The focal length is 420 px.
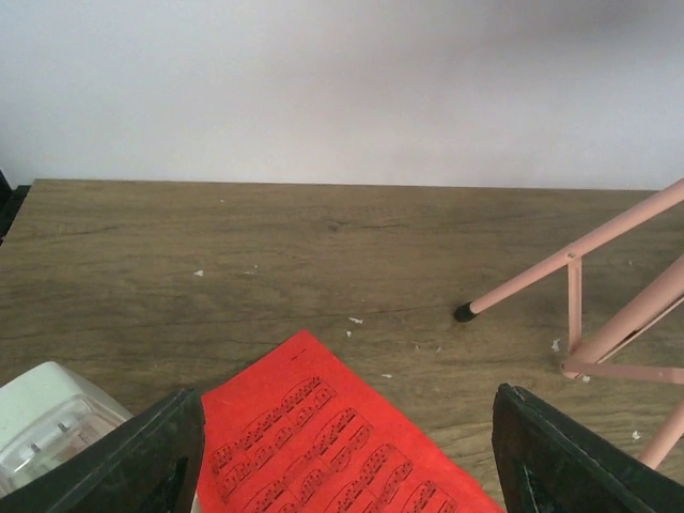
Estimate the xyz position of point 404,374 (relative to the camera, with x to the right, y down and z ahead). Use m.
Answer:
(0.059, 0.117, 0.428)

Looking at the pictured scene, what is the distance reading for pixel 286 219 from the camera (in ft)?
1.82

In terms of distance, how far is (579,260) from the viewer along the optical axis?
0.37 metres

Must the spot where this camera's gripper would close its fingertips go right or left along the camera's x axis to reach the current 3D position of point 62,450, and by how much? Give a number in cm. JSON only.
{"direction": "left", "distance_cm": 11.9}

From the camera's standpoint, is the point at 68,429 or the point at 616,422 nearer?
the point at 68,429

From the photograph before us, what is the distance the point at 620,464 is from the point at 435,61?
0.53 meters

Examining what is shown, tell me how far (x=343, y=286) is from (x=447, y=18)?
0.33 metres

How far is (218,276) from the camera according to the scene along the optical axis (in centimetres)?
47.6

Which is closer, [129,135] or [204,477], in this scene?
[204,477]

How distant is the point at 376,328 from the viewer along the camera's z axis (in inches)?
18.13

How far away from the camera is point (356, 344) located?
44.3 cm

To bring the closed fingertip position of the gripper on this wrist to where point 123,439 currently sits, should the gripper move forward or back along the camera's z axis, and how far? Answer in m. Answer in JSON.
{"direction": "back", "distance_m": 0.028}

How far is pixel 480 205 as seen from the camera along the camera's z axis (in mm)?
637

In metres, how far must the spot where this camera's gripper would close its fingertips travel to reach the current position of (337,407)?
0.32

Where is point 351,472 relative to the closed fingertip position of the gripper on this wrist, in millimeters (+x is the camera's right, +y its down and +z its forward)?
(3, 147, 261)

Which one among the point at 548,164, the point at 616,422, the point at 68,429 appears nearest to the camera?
the point at 68,429

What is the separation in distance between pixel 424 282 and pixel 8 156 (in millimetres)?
538

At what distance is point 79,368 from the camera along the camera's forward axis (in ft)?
1.25

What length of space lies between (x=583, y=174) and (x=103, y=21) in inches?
27.67

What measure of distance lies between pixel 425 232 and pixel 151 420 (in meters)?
0.53

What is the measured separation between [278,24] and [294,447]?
16.78 inches

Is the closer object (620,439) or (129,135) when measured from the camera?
(620,439)

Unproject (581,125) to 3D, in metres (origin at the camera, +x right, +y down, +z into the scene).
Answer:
(0.349, -0.199, 0.614)

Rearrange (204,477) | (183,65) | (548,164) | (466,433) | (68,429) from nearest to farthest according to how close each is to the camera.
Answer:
(68,429)
(204,477)
(466,433)
(183,65)
(548,164)

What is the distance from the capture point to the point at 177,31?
437mm

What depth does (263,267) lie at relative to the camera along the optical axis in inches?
19.40

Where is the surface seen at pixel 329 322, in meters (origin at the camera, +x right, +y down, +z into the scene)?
(-0.018, 0.067, 0.457)
